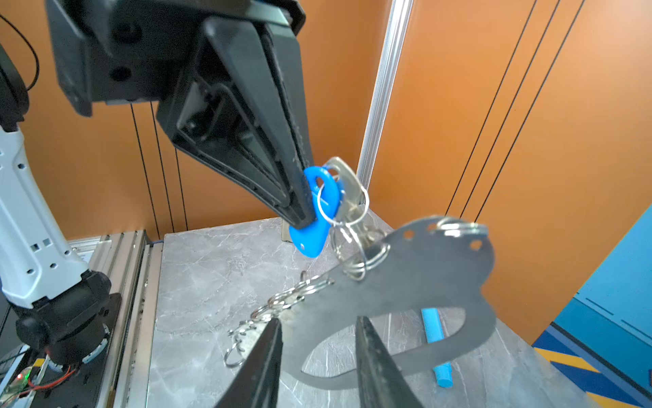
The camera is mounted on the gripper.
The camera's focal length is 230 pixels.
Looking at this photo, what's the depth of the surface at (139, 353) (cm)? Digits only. 39.1
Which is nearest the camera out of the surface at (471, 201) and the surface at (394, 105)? surface at (471, 201)
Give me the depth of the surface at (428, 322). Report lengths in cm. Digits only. 48.0
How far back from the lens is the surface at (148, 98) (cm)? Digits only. 10.3
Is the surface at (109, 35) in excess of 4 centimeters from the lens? Yes
